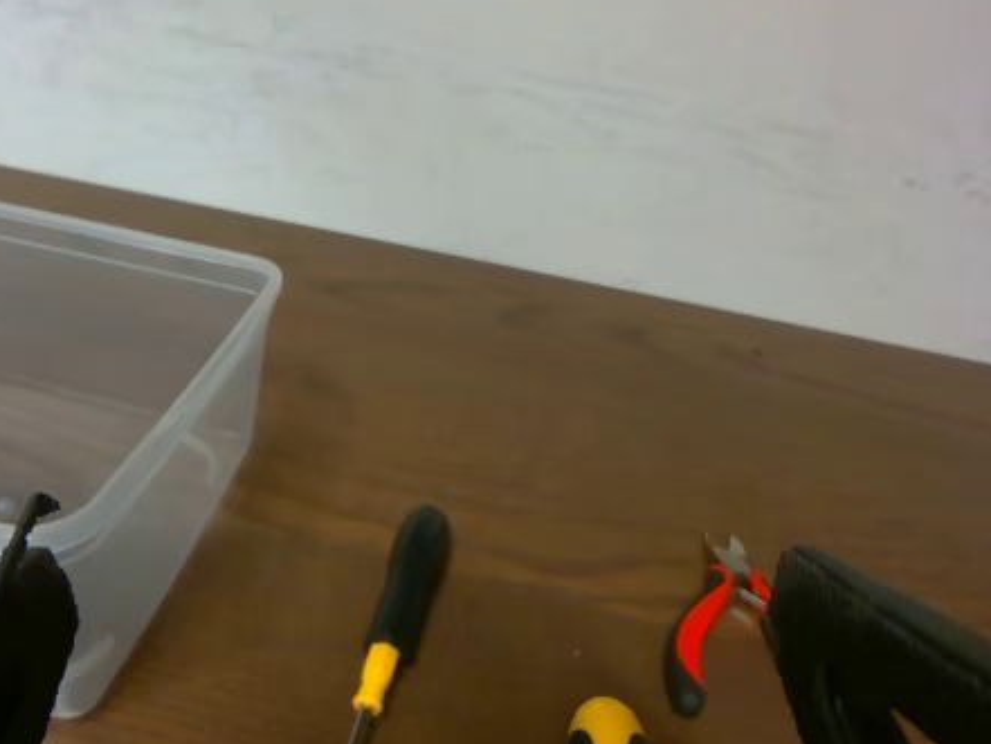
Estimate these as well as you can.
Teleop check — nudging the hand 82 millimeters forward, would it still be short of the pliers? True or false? True.
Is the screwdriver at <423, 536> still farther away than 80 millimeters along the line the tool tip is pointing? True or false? True.
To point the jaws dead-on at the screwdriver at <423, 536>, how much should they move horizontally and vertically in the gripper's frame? Right 3 millimeters, down 144 millimeters.
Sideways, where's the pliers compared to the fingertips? Right 147 millimeters.
